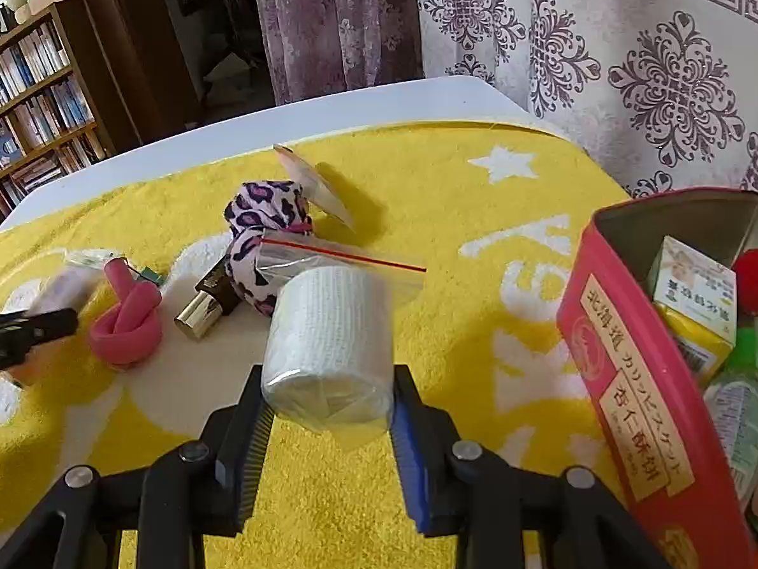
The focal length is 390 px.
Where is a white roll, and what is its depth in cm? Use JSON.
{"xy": [327, 375], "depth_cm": 9.3}
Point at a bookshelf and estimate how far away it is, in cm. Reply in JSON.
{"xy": [36, 110], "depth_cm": 114.3}
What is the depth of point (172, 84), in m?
1.85
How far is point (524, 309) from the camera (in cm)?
18.0
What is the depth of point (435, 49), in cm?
56.4
